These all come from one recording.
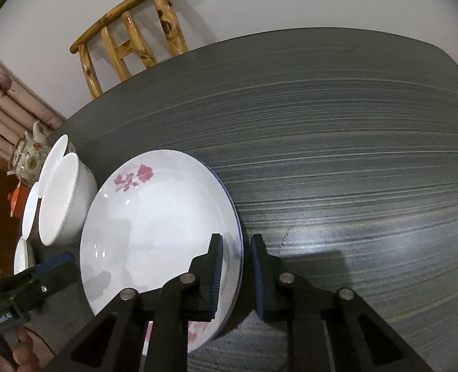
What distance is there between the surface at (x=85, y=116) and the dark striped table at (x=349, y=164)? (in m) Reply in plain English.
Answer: They're about 0.510 m apart.
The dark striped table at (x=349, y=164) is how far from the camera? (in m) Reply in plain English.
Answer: Roughly 0.135 m from the viewpoint.
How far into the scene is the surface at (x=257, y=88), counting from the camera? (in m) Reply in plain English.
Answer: It's about 0.197 m away.
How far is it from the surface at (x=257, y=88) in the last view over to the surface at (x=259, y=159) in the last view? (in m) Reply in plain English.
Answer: Just about 0.091 m.
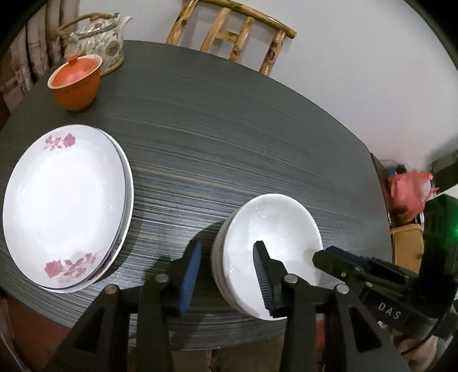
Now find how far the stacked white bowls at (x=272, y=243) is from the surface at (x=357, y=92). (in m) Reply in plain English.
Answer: 0.823 m
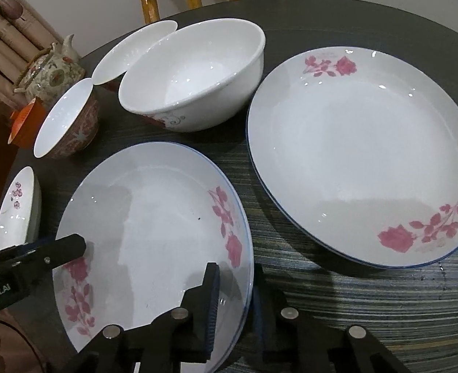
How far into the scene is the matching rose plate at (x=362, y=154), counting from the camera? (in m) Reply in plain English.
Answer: The camera is 0.132 m from the matching rose plate at (x=362, y=154).
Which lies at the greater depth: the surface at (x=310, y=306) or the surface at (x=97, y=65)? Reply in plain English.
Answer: The surface at (x=97, y=65) is the farther one.
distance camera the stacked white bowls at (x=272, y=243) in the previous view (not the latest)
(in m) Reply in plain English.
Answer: 0.171 m from the camera.
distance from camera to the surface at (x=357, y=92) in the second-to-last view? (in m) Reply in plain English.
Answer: Its depth is about 0.516 m.
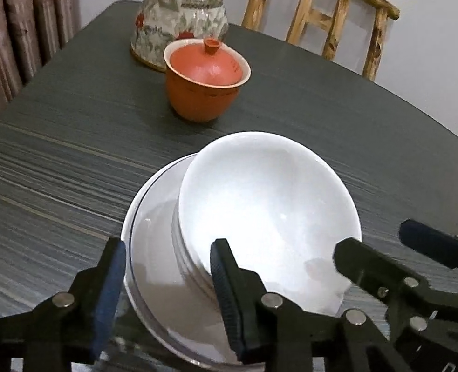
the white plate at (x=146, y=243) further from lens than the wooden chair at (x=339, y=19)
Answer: no
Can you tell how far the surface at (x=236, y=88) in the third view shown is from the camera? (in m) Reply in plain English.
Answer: About 0.125 m.
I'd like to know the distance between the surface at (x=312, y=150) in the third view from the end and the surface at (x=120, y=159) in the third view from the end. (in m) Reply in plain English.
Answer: Best guess: 0.370 m.
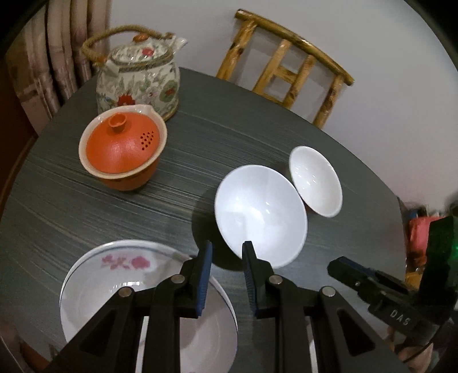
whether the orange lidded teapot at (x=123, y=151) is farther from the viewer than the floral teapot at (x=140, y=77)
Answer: no
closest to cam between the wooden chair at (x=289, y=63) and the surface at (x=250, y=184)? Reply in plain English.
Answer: Closer: the surface at (x=250, y=184)
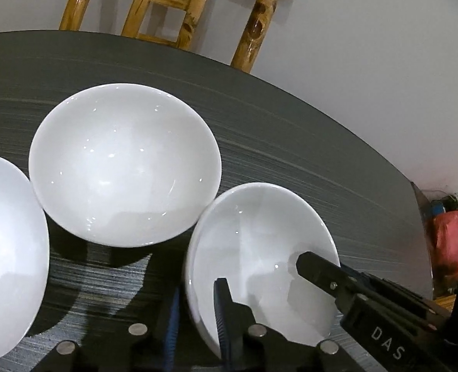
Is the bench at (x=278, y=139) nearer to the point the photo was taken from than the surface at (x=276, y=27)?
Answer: yes
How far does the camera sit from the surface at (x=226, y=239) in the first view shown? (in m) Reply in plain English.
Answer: Depth: 0.118 m.
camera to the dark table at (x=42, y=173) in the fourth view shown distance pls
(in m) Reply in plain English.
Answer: It's about 0.220 m away.
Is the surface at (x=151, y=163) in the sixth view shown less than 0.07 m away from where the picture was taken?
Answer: no
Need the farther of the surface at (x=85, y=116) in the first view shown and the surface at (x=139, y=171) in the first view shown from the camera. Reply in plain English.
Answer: The surface at (x=85, y=116) in the first view shown sits farther back.
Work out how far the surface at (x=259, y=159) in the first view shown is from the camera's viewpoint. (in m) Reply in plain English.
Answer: The depth is 0.162 m.
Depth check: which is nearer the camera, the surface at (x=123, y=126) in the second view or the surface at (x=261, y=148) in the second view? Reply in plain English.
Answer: Looks like the surface at (x=123, y=126) in the second view.
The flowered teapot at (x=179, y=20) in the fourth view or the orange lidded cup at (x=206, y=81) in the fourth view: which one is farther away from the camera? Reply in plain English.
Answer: The flowered teapot is the more distant one.
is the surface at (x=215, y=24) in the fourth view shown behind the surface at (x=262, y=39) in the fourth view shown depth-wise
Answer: no
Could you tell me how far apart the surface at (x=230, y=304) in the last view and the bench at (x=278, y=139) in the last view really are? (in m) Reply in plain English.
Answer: They're about 0.227 m apart.
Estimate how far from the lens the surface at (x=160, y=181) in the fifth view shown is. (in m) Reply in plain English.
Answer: The camera is 0.205 m from the surface at (x=160, y=181) in the fifth view shown.
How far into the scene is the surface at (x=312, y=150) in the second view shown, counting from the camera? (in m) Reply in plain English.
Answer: 0.353 m or so.
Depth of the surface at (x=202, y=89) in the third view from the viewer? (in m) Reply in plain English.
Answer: Looks like 0.176 m.
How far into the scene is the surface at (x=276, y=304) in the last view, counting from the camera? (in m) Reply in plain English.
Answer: 0.157 m or so.
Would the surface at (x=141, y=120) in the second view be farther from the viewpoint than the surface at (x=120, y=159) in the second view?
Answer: yes
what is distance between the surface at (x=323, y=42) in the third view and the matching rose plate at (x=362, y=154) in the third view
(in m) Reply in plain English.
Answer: About 0.156 m.
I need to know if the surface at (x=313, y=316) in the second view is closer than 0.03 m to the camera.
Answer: no
